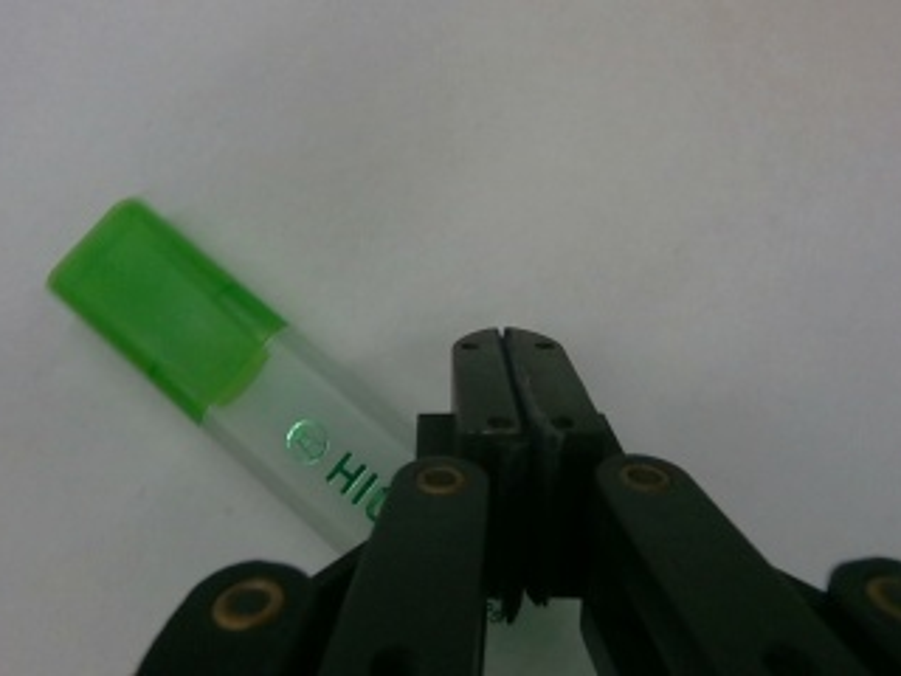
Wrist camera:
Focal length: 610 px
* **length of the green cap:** 0.045 m
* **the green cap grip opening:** 0.024 m
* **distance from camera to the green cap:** 0.122 m
